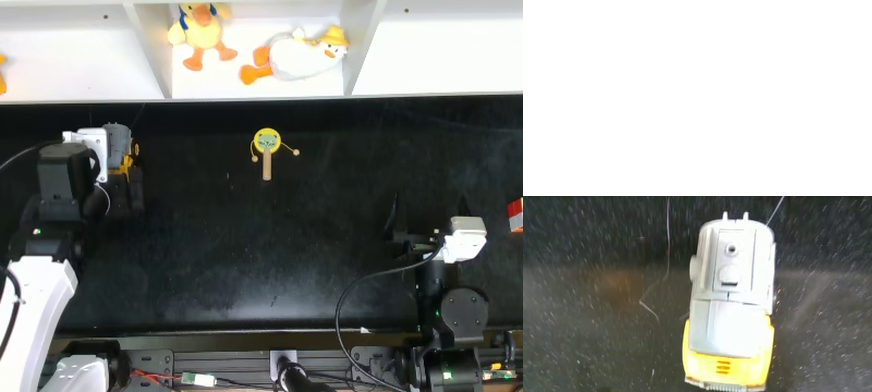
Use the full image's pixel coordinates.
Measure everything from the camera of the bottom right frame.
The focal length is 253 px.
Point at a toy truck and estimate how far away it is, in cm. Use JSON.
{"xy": [730, 308], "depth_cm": 13.7}
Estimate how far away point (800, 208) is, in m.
0.228
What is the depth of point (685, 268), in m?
0.221
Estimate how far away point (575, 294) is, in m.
0.220
